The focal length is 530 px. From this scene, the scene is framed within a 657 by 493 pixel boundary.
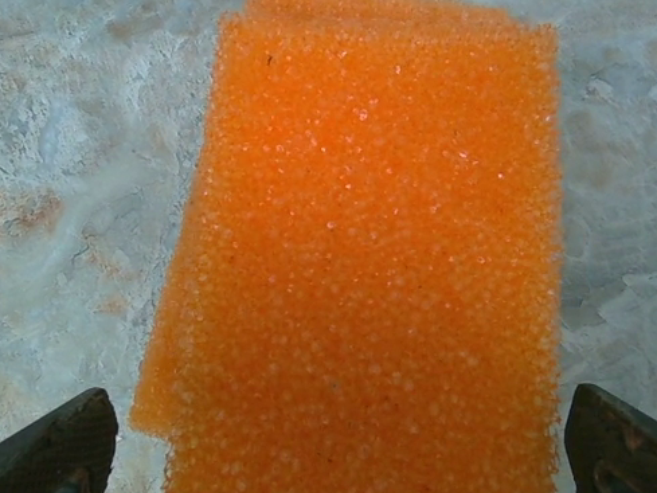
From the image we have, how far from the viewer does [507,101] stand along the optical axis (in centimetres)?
9.8

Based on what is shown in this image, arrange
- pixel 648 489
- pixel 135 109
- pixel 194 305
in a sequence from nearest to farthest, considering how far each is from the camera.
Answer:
pixel 648 489, pixel 194 305, pixel 135 109

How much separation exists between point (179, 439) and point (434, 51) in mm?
86

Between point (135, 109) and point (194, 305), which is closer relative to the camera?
point (194, 305)

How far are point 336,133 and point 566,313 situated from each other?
7.8 centimetres

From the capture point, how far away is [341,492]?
9.0cm

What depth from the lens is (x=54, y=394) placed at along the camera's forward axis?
0.138 m

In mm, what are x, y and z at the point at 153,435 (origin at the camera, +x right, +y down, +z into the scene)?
(-44, 48, 135)

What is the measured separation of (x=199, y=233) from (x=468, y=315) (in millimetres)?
52

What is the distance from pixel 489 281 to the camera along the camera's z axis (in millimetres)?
93

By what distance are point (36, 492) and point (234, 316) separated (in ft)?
0.127

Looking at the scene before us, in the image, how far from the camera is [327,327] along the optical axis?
94 mm

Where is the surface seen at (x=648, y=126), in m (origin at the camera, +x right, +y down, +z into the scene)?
(0.086, -0.032, 0.139)

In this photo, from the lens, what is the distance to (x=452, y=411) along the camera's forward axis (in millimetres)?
91

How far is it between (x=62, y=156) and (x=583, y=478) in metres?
0.148

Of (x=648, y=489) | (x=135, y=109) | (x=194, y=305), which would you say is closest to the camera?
(x=648, y=489)

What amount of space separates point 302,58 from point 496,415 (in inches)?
2.95

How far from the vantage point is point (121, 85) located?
0.149m

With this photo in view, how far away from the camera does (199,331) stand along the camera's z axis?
96mm

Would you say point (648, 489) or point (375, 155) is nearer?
point (648, 489)

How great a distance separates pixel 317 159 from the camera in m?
0.099

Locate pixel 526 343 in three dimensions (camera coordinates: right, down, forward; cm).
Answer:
(3.5, 1.7, 9.3)

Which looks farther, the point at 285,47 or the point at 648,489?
the point at 285,47
